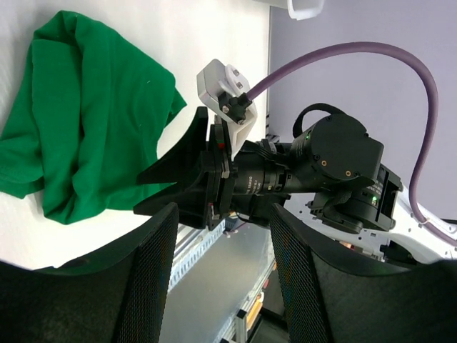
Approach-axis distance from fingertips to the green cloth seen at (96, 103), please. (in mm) 157
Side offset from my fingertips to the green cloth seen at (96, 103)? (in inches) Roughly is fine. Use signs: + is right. -5
